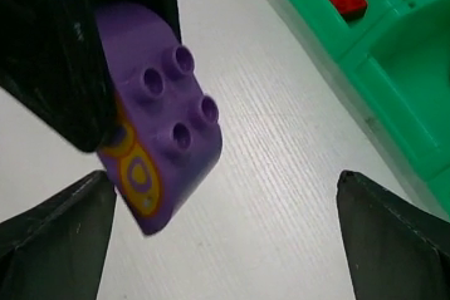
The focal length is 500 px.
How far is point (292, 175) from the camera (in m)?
0.411
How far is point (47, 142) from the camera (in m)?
0.429
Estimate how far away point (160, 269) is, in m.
0.382
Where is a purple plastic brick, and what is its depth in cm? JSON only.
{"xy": [165, 148], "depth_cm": 12.8}
